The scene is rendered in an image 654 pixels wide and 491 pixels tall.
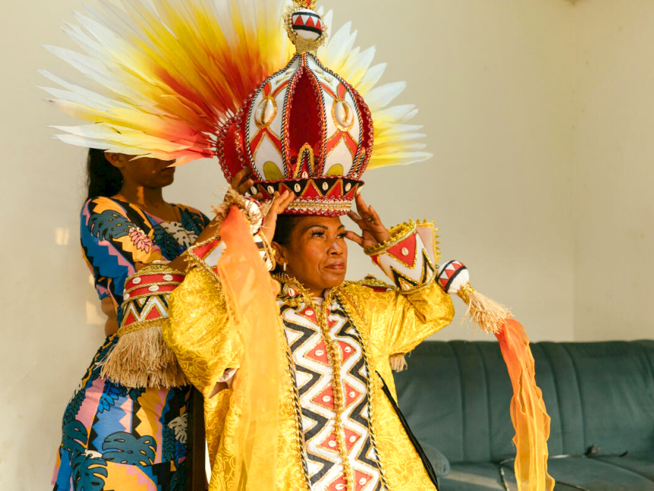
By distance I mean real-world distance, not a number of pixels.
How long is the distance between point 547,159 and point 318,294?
292 centimetres

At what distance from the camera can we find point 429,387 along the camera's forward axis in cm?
308

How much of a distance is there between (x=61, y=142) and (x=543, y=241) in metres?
2.84

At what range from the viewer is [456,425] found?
309 cm

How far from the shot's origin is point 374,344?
168 centimetres

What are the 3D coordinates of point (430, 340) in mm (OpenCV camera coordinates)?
(527, 482, 3399)

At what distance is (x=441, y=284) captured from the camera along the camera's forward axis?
1.76 m

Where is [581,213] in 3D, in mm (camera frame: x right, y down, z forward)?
(1601, -199, 4213)

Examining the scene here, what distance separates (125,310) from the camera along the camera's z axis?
1513mm

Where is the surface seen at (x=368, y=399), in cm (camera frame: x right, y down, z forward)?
(10, 37, 159)

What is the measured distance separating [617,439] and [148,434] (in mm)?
2647

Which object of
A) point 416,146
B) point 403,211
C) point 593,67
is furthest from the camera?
point 593,67

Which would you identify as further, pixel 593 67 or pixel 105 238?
pixel 593 67

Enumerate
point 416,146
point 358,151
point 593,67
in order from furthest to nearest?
1. point 593,67
2. point 416,146
3. point 358,151

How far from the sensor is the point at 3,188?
8.04 feet

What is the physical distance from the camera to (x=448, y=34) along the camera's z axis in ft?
12.1

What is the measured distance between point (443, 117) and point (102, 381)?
2575 mm

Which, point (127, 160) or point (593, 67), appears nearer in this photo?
point (127, 160)

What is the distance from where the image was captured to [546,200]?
13.5 feet

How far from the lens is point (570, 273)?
4.26m

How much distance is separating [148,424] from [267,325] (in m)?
0.55

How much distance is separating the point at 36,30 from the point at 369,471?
204cm

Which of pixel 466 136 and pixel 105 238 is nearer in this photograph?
pixel 105 238
